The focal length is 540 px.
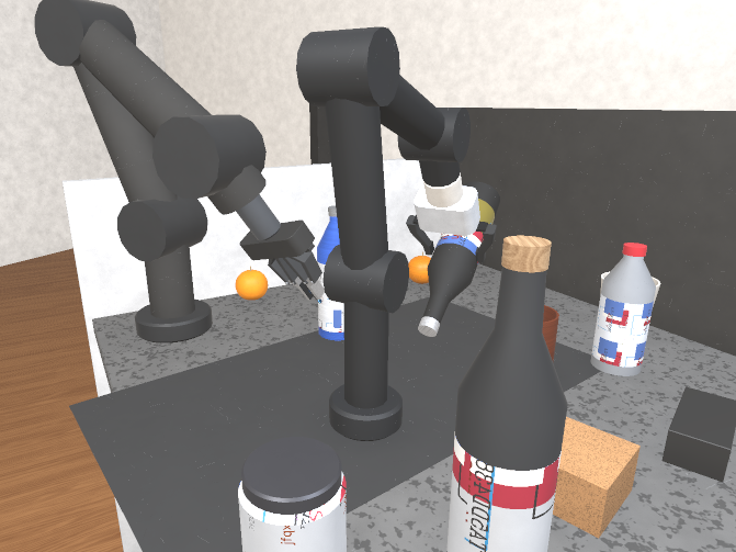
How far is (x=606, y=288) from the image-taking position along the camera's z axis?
80.1 cm

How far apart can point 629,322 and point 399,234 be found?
68.3 cm

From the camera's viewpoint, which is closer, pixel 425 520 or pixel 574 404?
pixel 425 520

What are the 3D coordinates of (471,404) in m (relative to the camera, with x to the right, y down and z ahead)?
(0.071, 0.089, 0.378)

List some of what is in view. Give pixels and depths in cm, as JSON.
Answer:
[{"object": "jar", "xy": [293, 521], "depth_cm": 39.7}, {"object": "bottle", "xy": [507, 446], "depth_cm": 36.6}]

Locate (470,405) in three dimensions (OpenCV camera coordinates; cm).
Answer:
(7.1, 9.0, 37.8)

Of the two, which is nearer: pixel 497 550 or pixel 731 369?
pixel 497 550

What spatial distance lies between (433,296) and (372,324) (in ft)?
0.851

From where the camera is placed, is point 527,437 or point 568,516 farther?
point 568,516

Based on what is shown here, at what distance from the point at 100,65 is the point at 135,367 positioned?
1.472 ft

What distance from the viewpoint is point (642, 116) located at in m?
0.949

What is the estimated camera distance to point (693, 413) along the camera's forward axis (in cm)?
64.4

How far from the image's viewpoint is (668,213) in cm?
93.7

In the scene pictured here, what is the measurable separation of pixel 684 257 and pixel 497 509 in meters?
0.724

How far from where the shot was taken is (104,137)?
843 millimetres

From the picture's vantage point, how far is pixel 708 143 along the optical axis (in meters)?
0.867

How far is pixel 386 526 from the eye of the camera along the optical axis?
1.704ft

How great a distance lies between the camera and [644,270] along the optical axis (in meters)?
0.780
